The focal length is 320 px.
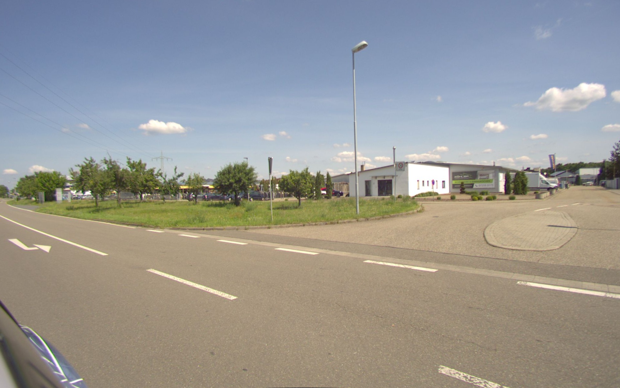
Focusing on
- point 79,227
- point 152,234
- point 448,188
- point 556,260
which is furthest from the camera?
point 448,188

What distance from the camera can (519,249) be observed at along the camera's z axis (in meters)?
7.89

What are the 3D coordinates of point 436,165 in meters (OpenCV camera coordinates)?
(23.85, -4.92, 58.40)

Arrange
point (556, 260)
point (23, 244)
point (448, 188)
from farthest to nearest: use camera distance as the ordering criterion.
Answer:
point (448, 188)
point (23, 244)
point (556, 260)

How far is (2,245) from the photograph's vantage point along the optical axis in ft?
35.8

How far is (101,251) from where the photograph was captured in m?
9.40

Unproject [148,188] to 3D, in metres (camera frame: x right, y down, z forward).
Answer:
(-21.85, -0.51, 44.97)

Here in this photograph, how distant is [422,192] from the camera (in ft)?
156

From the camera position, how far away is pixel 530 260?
693 centimetres

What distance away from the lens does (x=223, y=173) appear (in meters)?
29.3

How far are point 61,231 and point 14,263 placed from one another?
921 cm

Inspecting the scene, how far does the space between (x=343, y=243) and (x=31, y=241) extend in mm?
11429

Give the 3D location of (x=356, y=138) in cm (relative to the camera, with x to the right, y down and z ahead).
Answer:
(257, -261, 1605)

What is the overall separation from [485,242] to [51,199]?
9340 centimetres

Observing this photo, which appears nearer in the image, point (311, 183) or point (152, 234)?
point (152, 234)

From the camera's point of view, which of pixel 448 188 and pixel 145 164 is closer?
pixel 145 164

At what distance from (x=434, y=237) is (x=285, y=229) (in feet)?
19.9

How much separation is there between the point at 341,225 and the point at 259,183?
56.3 ft

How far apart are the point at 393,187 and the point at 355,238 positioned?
3624 cm

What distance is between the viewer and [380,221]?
14.7m

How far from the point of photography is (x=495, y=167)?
5233cm

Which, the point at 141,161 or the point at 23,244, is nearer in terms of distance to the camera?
the point at 23,244

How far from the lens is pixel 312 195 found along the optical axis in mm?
25003
